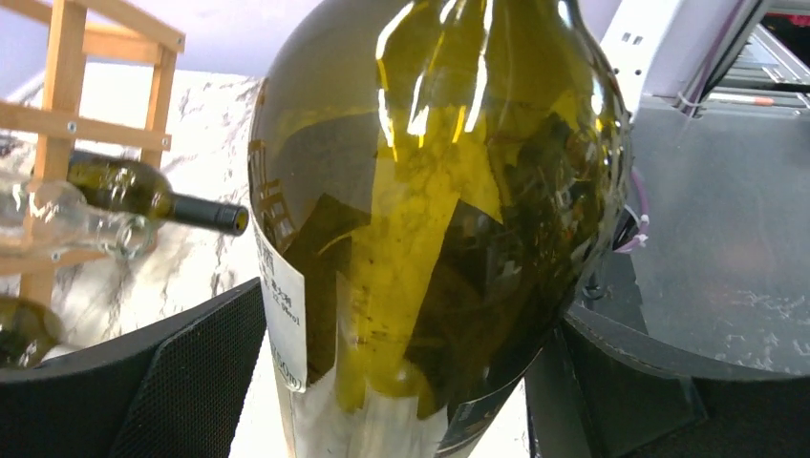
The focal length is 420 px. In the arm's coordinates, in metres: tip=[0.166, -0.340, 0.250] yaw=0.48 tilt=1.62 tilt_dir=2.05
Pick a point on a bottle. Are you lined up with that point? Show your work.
Bottle: pixel (52, 224)
Where the gripper would land if lowered vertically: below the image
Error right in the image ≈ -0.230 m
Error up in the image ≈ 0.105 m
Image right, in the arm's axes = (cos(yaw), sin(yaw)) = (cos(0.48), sin(0.48)) = (0.887, 0.462)
Image up, in the arm's axes = (-sin(yaw), cos(yaw)) = (-0.462, 0.887)
Move = error right × image right + error up × image up = -0.230 × (0.887, 0.462) + 0.105 × (-0.462, 0.887) = (-0.253, -0.013) m
Goal = tip + move = (0.166, -0.340) + (-0.253, -0.013) = (-0.087, -0.353) m
Length of the move = √((-0.253)² + (-0.013)²) = 0.253 m
Lined up (within 0.02 m)? 0.253 ≥ 0.02, so no
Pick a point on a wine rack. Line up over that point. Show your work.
Wine rack: pixel (138, 42)
Where the gripper would land if lowered vertically: below the image
Error right in the image ≈ -0.249 m
Error up in the image ≈ 0.318 m
Image right, in the arm's axes = (cos(yaw), sin(yaw)) = (cos(0.48), sin(0.48)) = (0.887, 0.462)
Image up, in the arm's axes = (-sin(yaw), cos(yaw)) = (-0.462, 0.887)
Move = error right × image right + error up × image up = -0.249 × (0.887, 0.462) + 0.318 × (-0.462, 0.887) = (-0.368, 0.167) m
Goal = tip + move = (0.166, -0.340) + (-0.368, 0.167) = (-0.202, -0.173) m
Length of the move = √((-0.368)² + 0.167²) = 0.404 m
Already lined up (within 0.02 m)? 0.404 ≥ 0.02, so no
